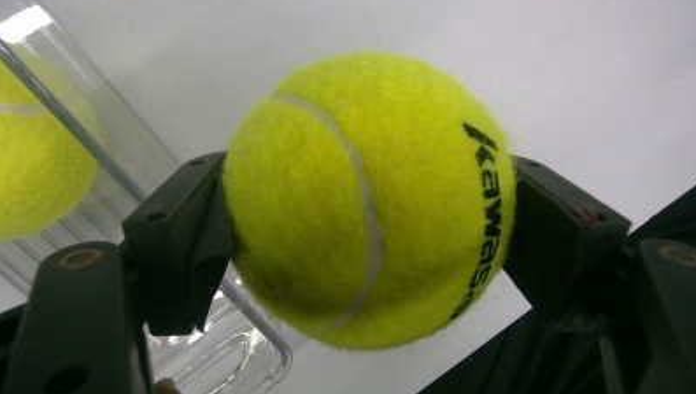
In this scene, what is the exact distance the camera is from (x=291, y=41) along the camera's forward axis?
0.180 m

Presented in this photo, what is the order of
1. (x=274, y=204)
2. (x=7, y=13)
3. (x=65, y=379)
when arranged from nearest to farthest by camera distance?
(x=65, y=379)
(x=274, y=204)
(x=7, y=13)

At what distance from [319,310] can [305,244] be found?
0.042ft

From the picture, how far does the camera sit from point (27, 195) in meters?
0.115

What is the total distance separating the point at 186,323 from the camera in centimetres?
6.8

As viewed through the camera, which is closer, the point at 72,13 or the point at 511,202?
the point at 511,202

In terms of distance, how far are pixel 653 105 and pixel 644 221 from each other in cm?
7.6

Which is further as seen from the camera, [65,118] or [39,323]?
[65,118]

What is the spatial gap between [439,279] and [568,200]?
28 millimetres

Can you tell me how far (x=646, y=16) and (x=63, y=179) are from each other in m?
0.299

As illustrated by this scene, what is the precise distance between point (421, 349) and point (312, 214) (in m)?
0.205

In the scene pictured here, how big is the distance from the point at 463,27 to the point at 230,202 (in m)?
0.175

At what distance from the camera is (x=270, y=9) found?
0.175 meters

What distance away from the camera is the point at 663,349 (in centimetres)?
4.9

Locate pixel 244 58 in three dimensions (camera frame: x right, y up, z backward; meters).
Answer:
(-0.048, 0.065, -0.177)

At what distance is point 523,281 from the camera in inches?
3.02

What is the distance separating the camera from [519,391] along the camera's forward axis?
26.5cm

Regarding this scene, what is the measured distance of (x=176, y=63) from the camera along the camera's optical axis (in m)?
0.171

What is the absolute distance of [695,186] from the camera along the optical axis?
0.852 feet

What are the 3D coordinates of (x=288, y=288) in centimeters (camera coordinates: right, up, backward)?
(-1.0, -1.6, -6.6)

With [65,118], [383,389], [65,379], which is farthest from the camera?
[383,389]

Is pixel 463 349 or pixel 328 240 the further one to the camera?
pixel 463 349

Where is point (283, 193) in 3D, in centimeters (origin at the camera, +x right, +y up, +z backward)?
(-1.1, 0.1, -6.2)
